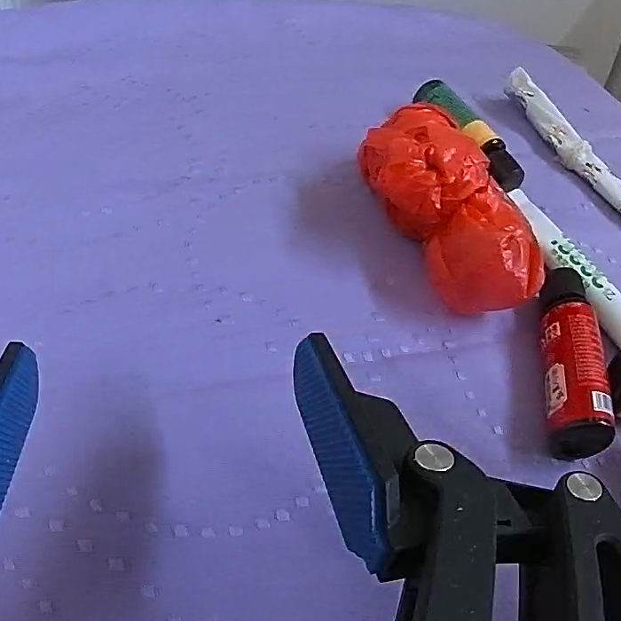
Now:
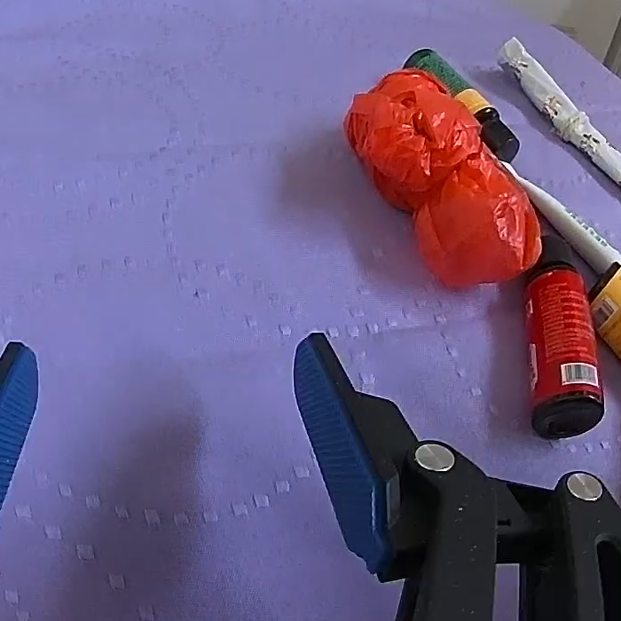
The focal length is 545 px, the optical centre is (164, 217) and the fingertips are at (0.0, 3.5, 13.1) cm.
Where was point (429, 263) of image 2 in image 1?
[439, 290]
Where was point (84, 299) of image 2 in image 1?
[111, 324]
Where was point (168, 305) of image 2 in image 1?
[190, 330]
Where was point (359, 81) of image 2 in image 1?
[372, 111]
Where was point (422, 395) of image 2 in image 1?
[431, 413]
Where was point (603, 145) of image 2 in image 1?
[605, 172]
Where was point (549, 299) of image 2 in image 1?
[562, 330]
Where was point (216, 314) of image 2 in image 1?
[238, 339]
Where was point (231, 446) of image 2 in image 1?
[252, 463]
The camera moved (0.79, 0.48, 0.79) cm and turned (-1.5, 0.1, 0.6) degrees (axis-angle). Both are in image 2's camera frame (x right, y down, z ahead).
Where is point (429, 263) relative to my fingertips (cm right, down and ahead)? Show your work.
Match in image 1: (439, 290)
Lens distortion: too large to triangulate
Depth: about 16.4 cm
Right of the camera: about 8.7 cm
Down from the camera: about 1.5 cm
From the fingertips = (right, down, depth) - fingertips = (8.7, 1.5, 16.4) - (0.0, 3.5, 13.1) = (8.7, -2.0, 3.3) cm
Between the fingers? no
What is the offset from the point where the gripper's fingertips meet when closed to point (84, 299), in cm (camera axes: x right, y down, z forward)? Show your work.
Match in image 1: (111, 324)
Lens distortion: small
Without the rotation = (111, 324) rotated by (1.5, -0.1, -0.6) degrees = (111, 310)
Shift in x = 111 - 84 = 27 px
Pixels from centre = 111 - 164 = -53 px
Depth = (focal length * move right - pixels from centre * move ahead) / shift = (545 * 0.79 - (-53) * 0.79) / 27 = (430.55 - (-41.87)) / 27 = 472.42 / 27 = 17.5 cm
Right of the camera = (x - centre x) * depth / focal length = (84 - 164) * 17.5 / 545 = -2.6 cm
Down from the camera = (y - centre y) * depth / focal length = (299 - 217) * 17.5 / 545 = 2.6 cm
From the fingertips = (right, down, depth) - fingertips = (-2.6, 2.6, 17.5) - (0.0, 3.5, 13.1) = (-2.6, -0.9, 4.4) cm
Between the fingers? no
